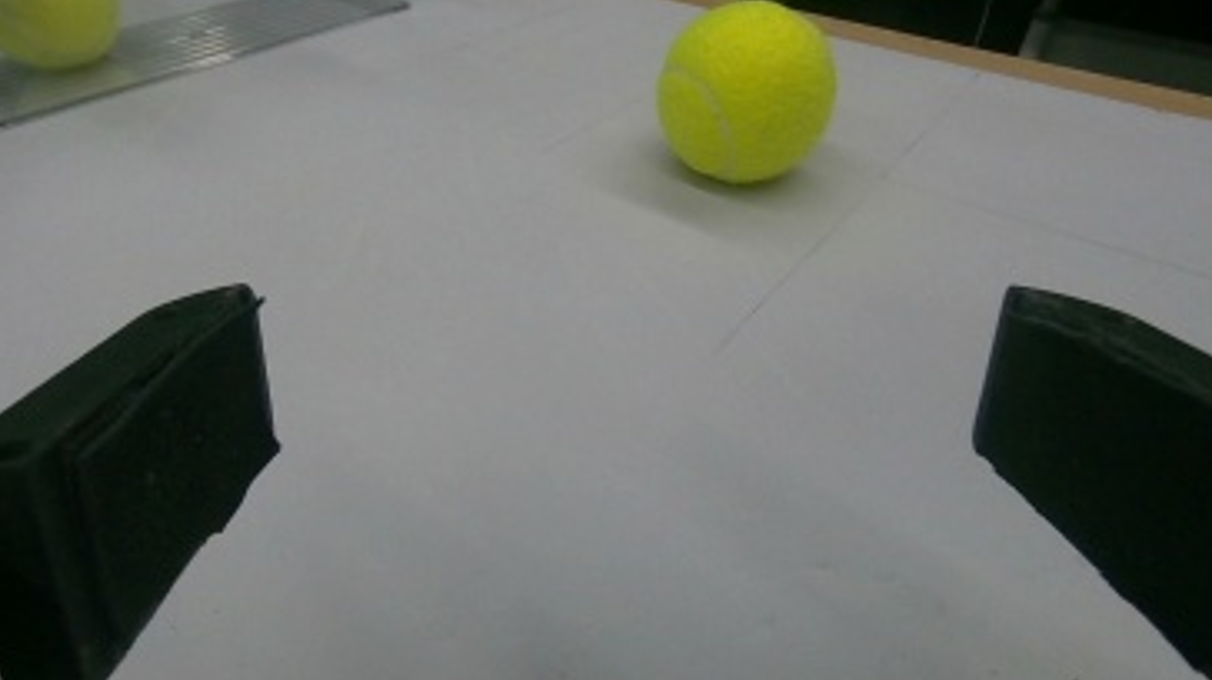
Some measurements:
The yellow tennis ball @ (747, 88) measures 2.4 in across.
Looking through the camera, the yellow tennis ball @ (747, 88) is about 9.6 in away.
